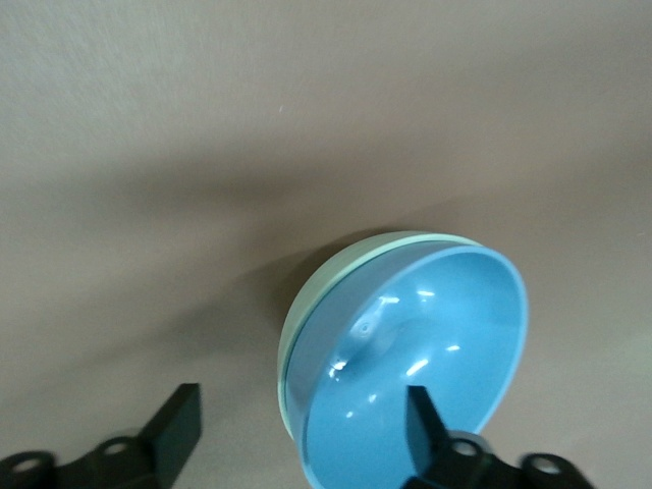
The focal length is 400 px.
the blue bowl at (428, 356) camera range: 236 mm
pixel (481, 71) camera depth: 217 mm
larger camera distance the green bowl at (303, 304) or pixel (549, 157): pixel (549, 157)
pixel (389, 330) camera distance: 230 mm
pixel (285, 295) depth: 217 mm
